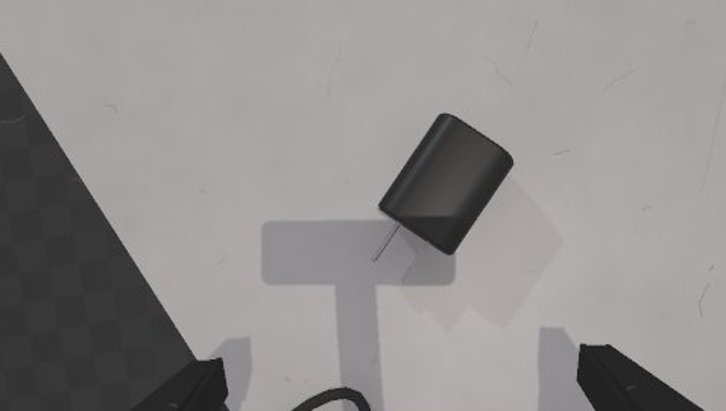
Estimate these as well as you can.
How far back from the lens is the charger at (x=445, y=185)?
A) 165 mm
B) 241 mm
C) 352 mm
A)
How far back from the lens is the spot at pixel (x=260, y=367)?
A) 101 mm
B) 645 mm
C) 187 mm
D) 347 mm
C)
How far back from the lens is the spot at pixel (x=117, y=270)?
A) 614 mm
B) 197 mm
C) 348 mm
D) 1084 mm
B)
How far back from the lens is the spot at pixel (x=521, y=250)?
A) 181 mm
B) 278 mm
A)
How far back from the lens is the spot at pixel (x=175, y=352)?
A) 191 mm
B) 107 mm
A)
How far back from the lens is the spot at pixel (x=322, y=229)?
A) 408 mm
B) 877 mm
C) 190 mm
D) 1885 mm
C)
